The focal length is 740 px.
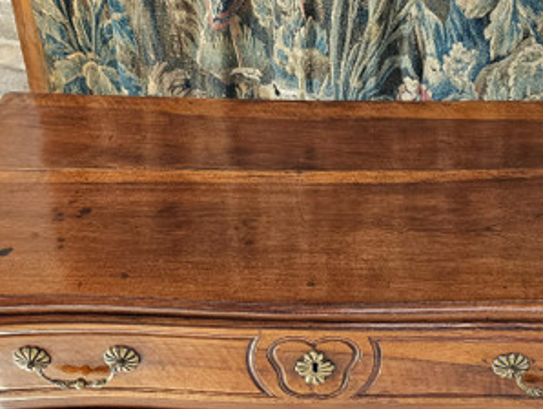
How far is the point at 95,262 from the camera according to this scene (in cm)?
112

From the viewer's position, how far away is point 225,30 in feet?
5.53

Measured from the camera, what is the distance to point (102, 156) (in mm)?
1332

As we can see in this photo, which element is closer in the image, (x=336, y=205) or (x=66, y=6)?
(x=336, y=205)

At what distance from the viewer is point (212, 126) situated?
141 centimetres

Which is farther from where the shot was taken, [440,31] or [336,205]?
[440,31]

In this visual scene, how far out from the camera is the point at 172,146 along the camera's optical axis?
135 centimetres

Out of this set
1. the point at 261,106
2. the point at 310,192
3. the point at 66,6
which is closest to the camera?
the point at 310,192

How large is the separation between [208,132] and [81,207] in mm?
292

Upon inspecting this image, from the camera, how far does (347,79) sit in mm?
1689

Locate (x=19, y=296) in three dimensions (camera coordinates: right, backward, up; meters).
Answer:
(-0.36, -1.08, -0.13)

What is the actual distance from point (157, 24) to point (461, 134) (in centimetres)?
78

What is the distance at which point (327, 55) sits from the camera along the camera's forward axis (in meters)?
1.67

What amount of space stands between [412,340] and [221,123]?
0.57 metres

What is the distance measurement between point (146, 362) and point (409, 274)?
17.0 inches

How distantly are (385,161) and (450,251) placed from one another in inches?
9.7

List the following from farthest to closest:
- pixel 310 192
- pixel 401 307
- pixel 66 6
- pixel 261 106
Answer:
pixel 66 6
pixel 261 106
pixel 310 192
pixel 401 307

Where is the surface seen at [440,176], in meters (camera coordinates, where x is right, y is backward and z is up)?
(0.29, -1.26, 0.05)

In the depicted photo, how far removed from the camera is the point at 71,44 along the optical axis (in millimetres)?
1823

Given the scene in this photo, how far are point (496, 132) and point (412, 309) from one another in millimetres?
482

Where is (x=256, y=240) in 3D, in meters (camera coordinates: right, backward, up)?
(-0.02, -1.15, -0.06)

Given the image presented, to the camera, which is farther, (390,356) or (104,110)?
(104,110)

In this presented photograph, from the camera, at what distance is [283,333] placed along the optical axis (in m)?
1.09
